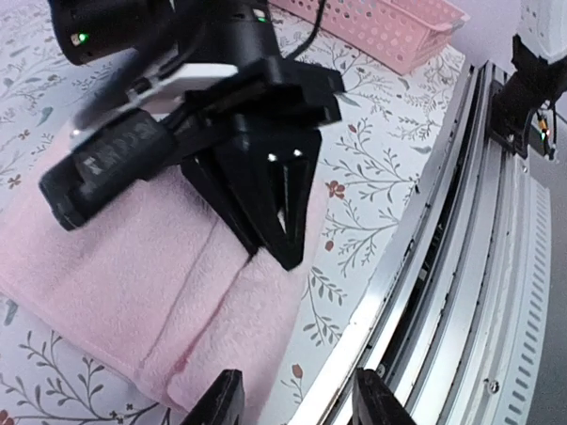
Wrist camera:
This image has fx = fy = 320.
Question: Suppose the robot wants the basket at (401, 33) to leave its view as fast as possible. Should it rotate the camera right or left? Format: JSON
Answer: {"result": "left"}

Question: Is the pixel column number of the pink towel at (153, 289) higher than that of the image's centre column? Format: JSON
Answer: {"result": "no"}

